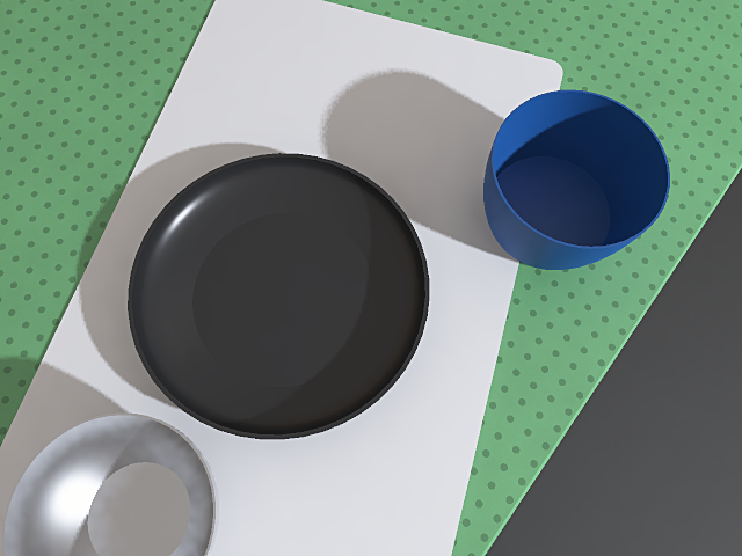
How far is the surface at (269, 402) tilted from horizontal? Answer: 21 degrees.
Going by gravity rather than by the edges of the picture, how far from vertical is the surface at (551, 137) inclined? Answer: 13 degrees.
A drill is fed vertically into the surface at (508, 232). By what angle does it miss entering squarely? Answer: 84 degrees.
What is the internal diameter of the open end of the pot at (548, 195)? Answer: 9.8 cm.
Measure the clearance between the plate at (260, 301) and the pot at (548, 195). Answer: 4.5 cm.
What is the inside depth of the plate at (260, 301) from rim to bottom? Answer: 2.2 cm.
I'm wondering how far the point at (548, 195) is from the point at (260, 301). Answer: 20.1 cm.
